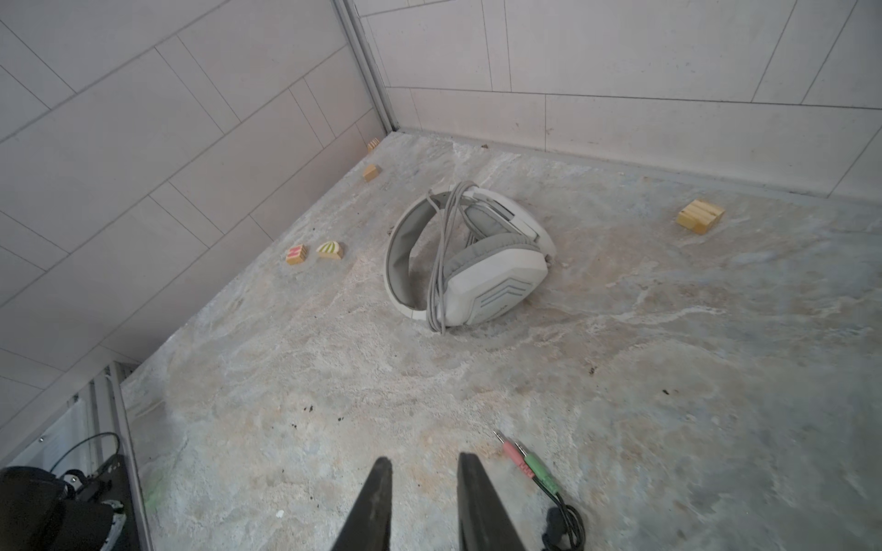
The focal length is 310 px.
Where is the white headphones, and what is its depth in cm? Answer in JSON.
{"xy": [494, 272], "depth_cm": 28.8}
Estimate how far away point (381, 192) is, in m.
0.60
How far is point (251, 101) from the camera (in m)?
0.57
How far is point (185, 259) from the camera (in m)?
0.59
